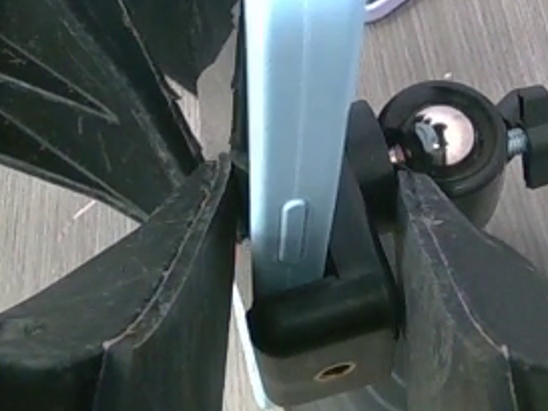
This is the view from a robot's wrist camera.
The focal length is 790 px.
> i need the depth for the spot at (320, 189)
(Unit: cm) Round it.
10 centimeters
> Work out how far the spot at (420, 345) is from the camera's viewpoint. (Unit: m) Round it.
0.12 meters
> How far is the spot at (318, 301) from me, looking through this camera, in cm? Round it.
13 centimeters
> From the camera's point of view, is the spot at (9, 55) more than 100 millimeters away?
yes
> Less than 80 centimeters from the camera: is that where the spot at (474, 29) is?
yes
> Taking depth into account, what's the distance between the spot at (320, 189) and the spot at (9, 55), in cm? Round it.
10 centimeters
